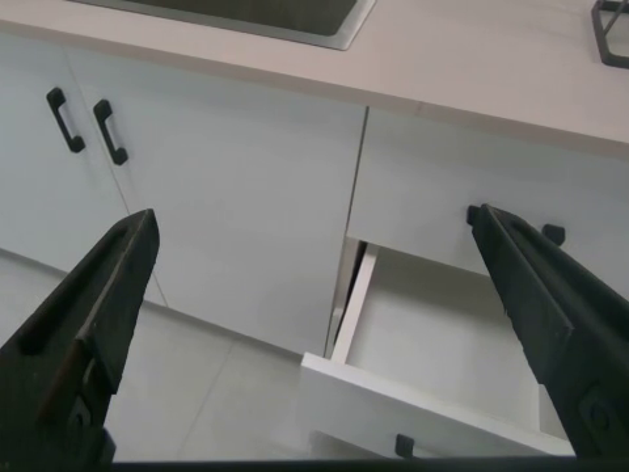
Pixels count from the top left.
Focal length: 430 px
The distance between the camera and the drawer at 444,342 comes out to sixty-eight centimetres.
The depth of pixel 337,64 is forty-two centimetres.
The offset in depth of pixel 317,312 relative to pixel 349,425 is nineteen centimetres.
